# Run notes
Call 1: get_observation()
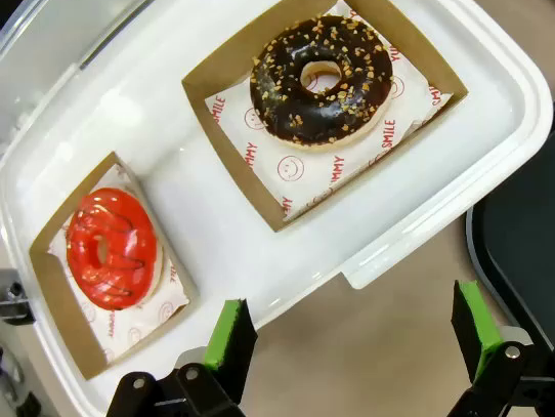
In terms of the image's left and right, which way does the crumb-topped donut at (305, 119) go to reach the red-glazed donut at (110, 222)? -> Left
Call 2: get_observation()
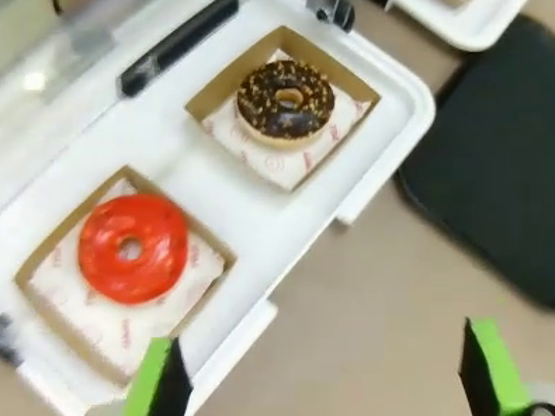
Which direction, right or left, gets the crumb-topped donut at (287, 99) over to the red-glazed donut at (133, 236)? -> Left
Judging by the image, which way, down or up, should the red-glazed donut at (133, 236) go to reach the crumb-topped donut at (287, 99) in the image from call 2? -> Up
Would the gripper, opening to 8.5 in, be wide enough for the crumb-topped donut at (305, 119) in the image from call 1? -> Yes
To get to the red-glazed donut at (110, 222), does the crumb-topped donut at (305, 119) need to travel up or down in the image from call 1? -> Down
